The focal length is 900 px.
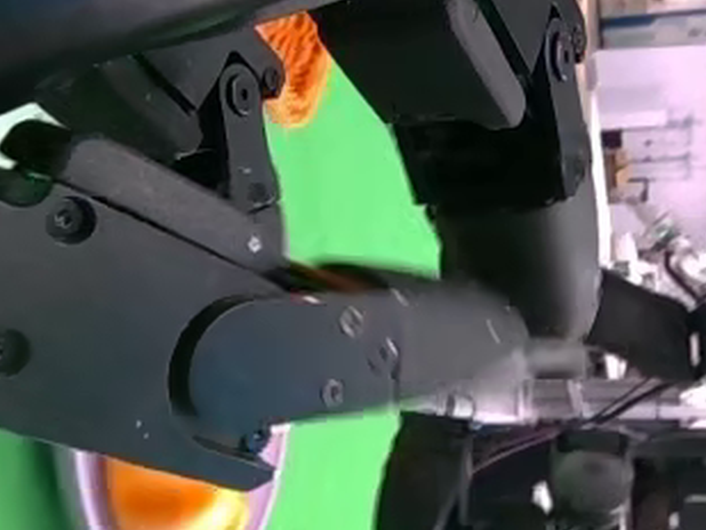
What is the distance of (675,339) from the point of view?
2.169m

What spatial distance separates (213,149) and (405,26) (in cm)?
3.3

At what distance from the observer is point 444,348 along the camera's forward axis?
0.124 meters

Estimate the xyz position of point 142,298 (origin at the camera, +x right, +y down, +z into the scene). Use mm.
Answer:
(-21, 3, 95)

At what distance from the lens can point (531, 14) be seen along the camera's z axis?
0.122 metres

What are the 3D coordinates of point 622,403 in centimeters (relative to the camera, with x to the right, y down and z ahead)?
(80.6, 41.4, 264.6)

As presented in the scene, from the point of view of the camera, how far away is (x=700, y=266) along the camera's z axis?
231.1 cm

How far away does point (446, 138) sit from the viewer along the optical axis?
13.0cm

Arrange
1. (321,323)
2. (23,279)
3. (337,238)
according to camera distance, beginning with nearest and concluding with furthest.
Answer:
(23,279) → (321,323) → (337,238)

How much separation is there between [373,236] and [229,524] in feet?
1.194

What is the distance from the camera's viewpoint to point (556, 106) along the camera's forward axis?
0.126 meters

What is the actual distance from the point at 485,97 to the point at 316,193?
532mm

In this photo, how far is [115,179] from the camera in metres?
0.096

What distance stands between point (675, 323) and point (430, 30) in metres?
2.256

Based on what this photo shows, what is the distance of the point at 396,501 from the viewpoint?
0.984ft

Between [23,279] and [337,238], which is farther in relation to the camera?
[337,238]

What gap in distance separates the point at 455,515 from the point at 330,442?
0.343 metres

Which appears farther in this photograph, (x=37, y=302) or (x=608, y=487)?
(x=608, y=487)

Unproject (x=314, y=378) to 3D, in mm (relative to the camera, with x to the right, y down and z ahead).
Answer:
(-4, 13, 110)

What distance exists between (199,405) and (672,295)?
2.366 m

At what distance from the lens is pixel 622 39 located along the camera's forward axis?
5.271 metres

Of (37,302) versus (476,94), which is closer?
(37,302)

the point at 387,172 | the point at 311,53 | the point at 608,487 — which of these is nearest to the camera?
the point at 608,487
